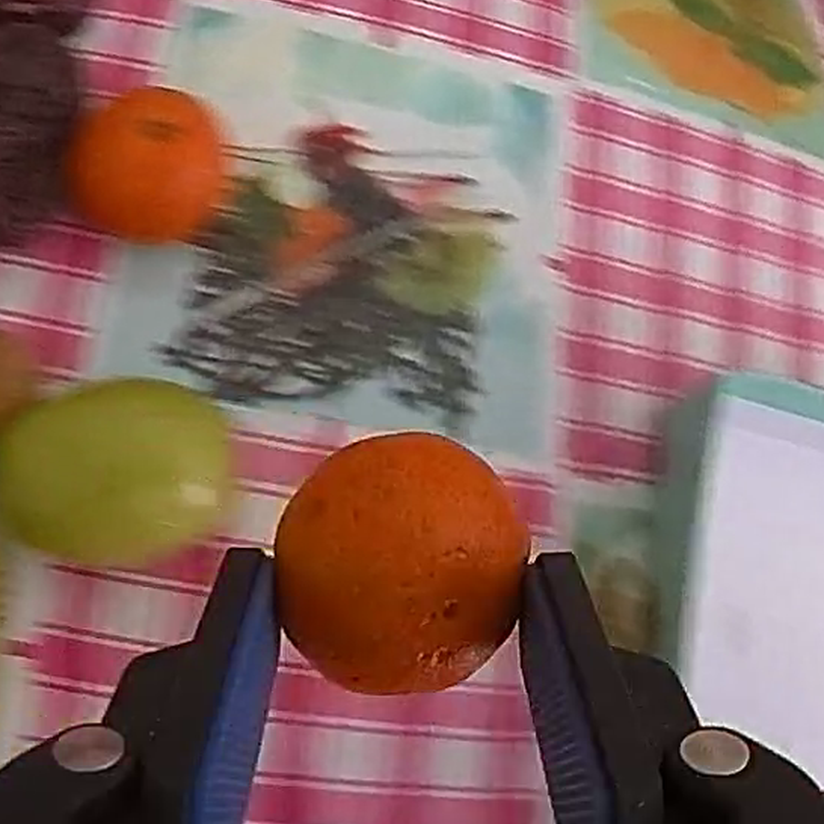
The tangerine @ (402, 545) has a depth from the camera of 11 centimeters.
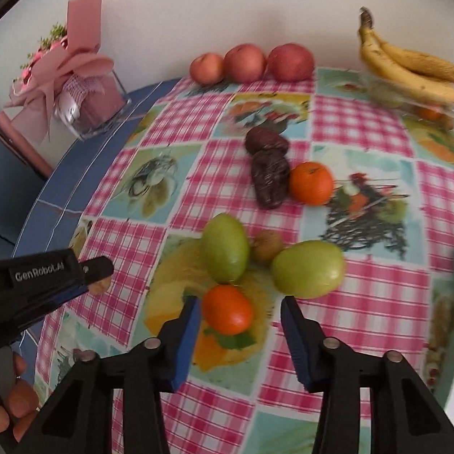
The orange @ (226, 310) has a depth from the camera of 14 centimeters.
